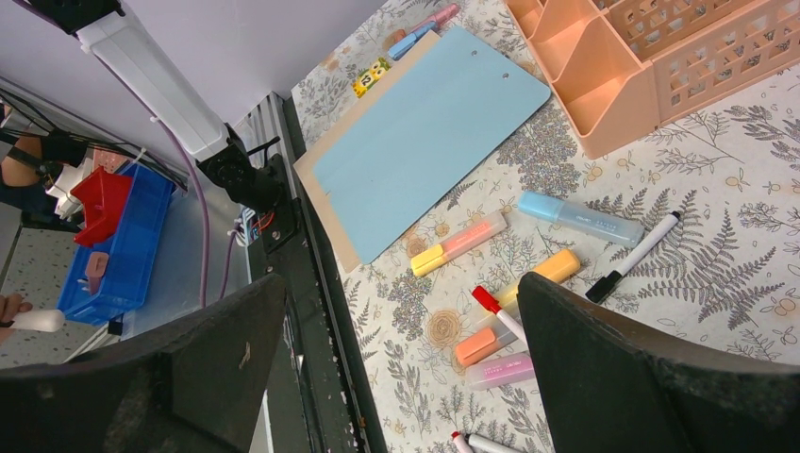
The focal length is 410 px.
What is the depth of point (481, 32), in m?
0.582
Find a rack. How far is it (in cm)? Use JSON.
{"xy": [592, 38], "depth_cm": 38.7}
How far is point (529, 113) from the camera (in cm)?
47.1
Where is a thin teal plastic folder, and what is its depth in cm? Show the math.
Pixel: (462, 99)
Edge pixels: (337, 215), (506, 58)
Apparent size = sqrt((506 - 337)^2 + (215 - 58)^2) = 231 px
Physical size ≈ 30.9 cm
Distance from the camera = focal length * physical size / apparent size = 410 * 30.9 / 231 = 54.8 cm
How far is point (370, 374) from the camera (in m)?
0.462
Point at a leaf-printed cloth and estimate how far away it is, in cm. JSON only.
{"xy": [712, 169], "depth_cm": 35.0}
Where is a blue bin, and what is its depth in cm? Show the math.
Pixel: (131, 245)
Edge pixels: (92, 324), (147, 169)
Apparent size = sqrt((147 - 92)^2 + (324 - 169)^2) = 164 px
Physical size ≈ 34.8 cm
Distance from the camera = focal length * physical size / apparent size = 410 * 34.8 / 164 = 87.0 cm
